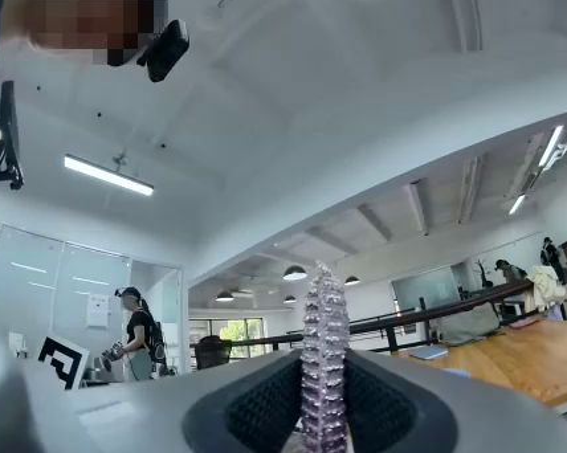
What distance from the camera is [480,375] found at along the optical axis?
0.34 m

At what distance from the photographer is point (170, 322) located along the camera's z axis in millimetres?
3170

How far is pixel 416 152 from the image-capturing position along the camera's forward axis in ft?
4.84

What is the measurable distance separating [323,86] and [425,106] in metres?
1.26

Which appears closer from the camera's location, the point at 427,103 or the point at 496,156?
the point at 427,103

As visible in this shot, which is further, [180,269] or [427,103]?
[180,269]

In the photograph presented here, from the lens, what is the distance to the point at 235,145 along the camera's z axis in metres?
2.97

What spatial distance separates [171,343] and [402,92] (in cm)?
490.5

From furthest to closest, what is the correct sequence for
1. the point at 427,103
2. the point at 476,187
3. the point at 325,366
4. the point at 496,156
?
the point at 476,187 → the point at 496,156 → the point at 427,103 → the point at 325,366

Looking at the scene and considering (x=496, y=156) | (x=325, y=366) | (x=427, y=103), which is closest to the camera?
(x=325, y=366)

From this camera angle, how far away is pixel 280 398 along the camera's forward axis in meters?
0.07

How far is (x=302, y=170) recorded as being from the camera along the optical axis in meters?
2.39

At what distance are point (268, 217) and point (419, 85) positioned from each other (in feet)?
7.65

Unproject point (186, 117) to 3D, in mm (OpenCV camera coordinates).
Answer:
(-1335, -1465, 2519)

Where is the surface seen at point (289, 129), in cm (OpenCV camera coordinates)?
(5.2, -139.8, 278.7)

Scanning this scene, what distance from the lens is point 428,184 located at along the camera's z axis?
11.709 feet

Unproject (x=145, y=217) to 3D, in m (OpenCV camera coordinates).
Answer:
(-2.419, -0.194, 3.291)

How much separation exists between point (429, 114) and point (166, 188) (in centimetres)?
396.5

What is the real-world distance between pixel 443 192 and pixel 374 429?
5.24 metres

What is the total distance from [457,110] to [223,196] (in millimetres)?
3488

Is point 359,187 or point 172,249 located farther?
point 172,249

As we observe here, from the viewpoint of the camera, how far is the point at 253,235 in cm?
257.4

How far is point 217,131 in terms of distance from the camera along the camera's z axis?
9.079ft
